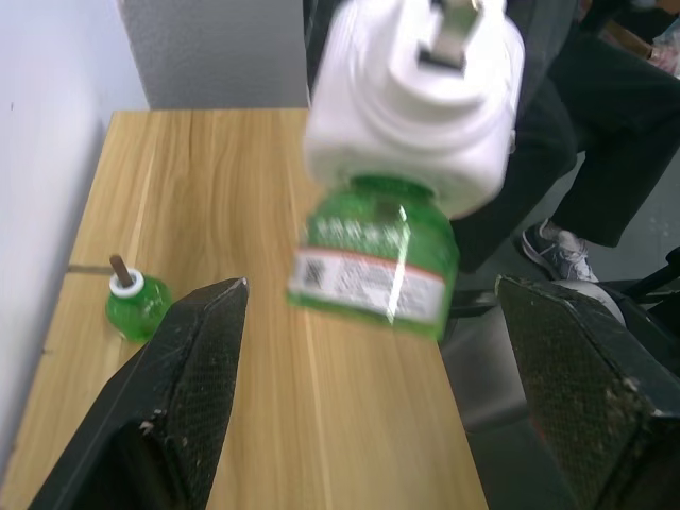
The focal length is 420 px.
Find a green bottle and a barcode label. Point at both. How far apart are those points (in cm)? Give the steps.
Green bottle: at (376, 259), depth ≈ 9.0 cm
Barcode label: at (357, 281), depth ≈ 9.0 cm
Gap in the image plane ≈ 0.6 cm
Depth gap = 9.0 - 9.0 = 0.0 cm
Distance = sqrt(gap in the image plane^2 + depth gap^2) = sqrt(0.6^2 + 0.0^2) = 0.6 cm
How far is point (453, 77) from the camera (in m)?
0.079
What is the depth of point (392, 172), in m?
0.095
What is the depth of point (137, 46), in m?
0.637
